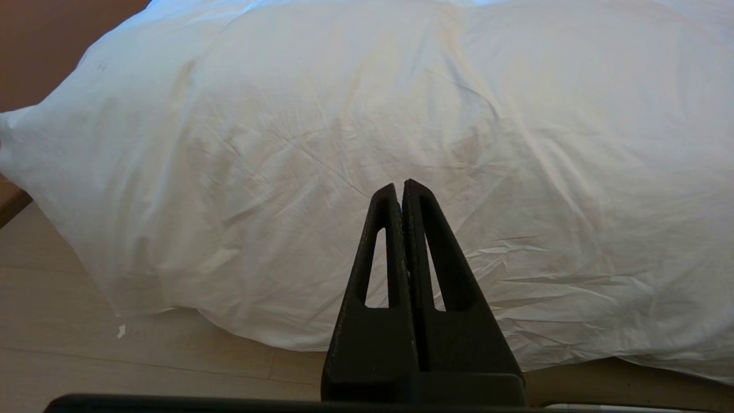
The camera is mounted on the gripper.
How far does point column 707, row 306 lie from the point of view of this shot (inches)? 16.3 in
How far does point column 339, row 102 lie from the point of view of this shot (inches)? 16.6 in
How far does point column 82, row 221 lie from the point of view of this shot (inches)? 20.2 in
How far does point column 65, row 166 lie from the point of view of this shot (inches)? 19.0 in
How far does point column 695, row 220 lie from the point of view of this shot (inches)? 14.8 in
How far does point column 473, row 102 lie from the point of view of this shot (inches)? 16.1 in
